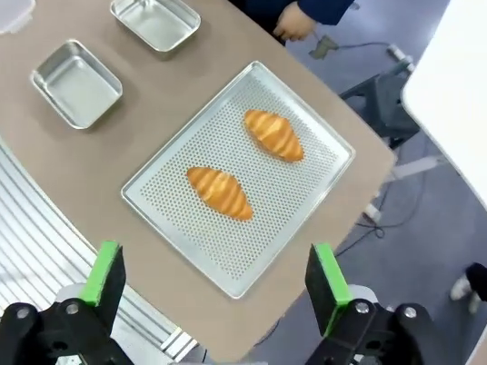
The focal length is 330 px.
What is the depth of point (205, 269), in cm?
59.9
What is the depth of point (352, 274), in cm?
152.6
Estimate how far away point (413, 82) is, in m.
0.78
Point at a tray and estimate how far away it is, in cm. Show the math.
Pixel: (308, 202)
Edges: (185, 125), (298, 229)
Span in the image = sqrt((298 - 185)^2 + (229 - 125)^2) = 154 px
Actual span ≈ 31.1 cm
Distance = focal length * actual span / span in the image = 330 * 31.1 / 154 = 66.6 cm
